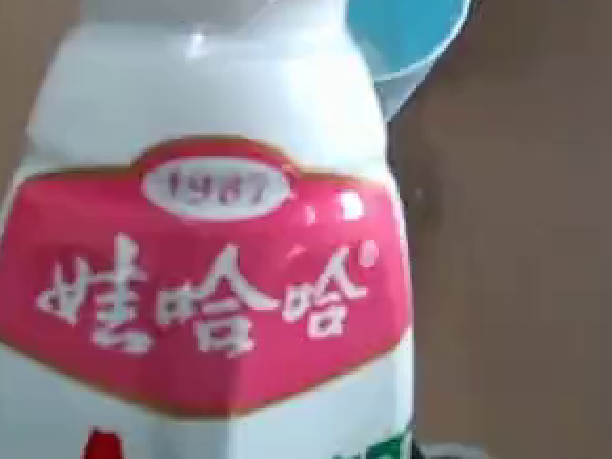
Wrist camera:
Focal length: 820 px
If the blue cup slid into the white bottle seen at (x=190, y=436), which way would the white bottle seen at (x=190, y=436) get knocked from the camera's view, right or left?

left

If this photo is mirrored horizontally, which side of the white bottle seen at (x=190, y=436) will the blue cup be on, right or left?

left

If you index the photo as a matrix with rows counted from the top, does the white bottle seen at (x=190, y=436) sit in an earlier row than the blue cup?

no

